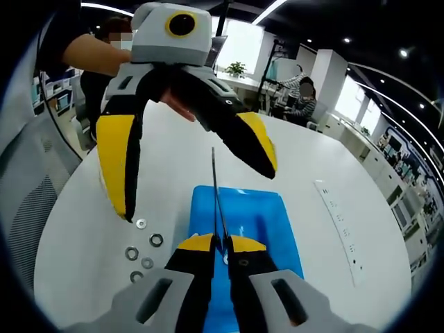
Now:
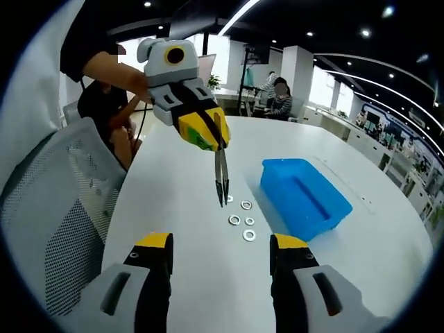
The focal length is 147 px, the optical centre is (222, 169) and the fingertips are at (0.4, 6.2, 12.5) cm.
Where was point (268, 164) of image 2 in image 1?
[205, 193]
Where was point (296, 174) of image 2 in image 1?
[262, 212]
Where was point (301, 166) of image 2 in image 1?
[272, 202]
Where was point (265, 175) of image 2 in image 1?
[195, 207]
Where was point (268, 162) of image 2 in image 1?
[205, 190]
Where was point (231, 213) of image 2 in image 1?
[133, 243]
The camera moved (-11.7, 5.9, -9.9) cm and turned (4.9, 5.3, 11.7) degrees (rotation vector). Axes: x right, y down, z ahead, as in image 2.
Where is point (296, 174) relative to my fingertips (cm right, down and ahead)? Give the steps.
In image 1: (262, 212)
Lens distortion: small
Without the rotation = (262, 212) rotated by (-4.9, -5.3, -11.7) degrees = (258, 217)
Parallax in y = 217 - 174 = 43 px
Pixels from centre = 217 - 169 = 48 px
Depth = (focal length × move down - pixels from centre × move ahead) / parallax = (147 × 5.9 - 48 × (-9.9)) / 43 = (867.3 - (-475.2)) / 43 = 1342.5 / 43 = 31.2 cm
Right of the camera ≈ 17.3 cm
Down from the camera ≈ 1.2 cm
From the fingertips = (right, down, depth) - fingertips = (17.3, 1.2, 31.2) - (0.4, 6.2, 12.5) = (16.9, -5.0, 18.7) cm
Would closing now pinch that exact spot? no
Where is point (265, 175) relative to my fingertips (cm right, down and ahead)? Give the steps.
In image 1: (195, 207)
Lens distortion: small
Without the rotation = (195, 207) rotated by (-4.9, -5.3, -11.7) degrees = (190, 228)
Parallax in x = 190 - 265 = -75 px
Pixels from centre = 190 - 222 = -32 px
Depth = (focal length × move right - pixels from centre × move ahead) / parallax = (147 × (-11.7) - (-32) × (-9.9)) / (-75) = (-1719.9 - 316.8) / (-75) = -2036.7 / (-75) = 27.2 cm
Right of the camera ≈ 8.2 cm
Down from the camera ≈ 1.1 cm
From the fingertips = (right, down, depth) - fingertips = (8.2, 1.1, 27.2) - (0.4, 6.2, 12.5) = (7.8, -5.1, 14.7) cm
Would closing now pinch that exact spot? no
